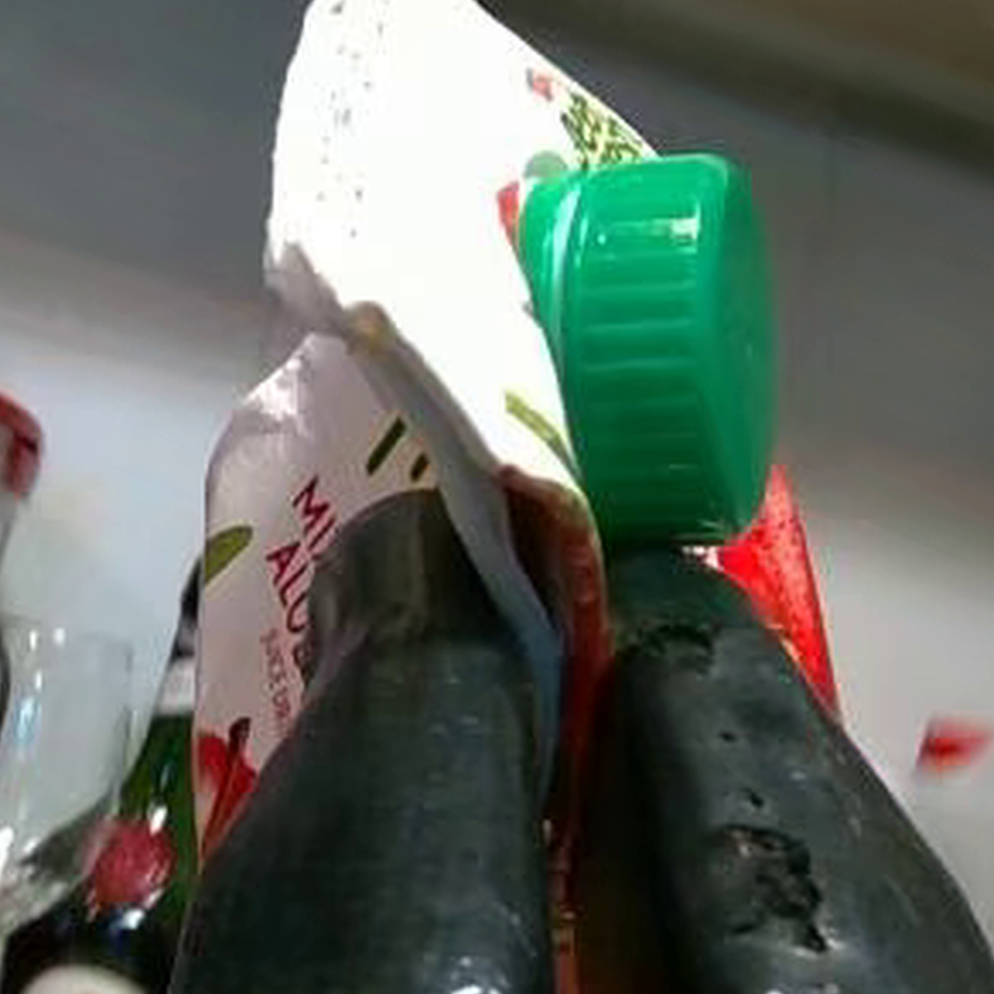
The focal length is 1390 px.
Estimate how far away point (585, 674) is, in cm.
7.7
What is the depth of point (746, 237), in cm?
9.9
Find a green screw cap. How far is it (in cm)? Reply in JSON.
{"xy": [647, 346], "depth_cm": 8.7}
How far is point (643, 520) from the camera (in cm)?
8.9
